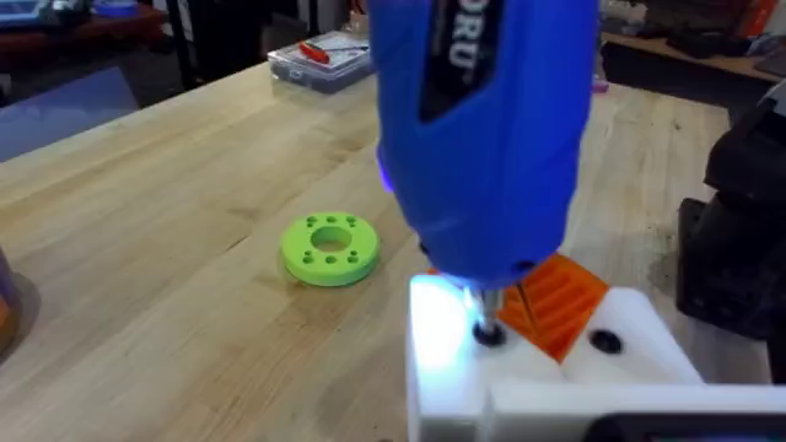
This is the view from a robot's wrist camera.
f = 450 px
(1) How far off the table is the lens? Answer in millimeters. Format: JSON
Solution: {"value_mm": 285}
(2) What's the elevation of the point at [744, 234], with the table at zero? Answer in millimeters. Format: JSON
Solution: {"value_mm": 66}
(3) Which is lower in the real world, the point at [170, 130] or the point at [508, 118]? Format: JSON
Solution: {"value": "point at [170, 130]"}
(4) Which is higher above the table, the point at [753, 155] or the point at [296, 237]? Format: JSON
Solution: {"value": "point at [753, 155]"}
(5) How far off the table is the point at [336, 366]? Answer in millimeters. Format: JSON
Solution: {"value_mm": 0}
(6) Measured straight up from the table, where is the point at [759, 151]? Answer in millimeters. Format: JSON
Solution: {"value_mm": 140}
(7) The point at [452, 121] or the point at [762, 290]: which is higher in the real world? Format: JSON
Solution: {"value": "point at [452, 121]"}
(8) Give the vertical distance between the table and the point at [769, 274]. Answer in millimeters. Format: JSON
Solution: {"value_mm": 43}
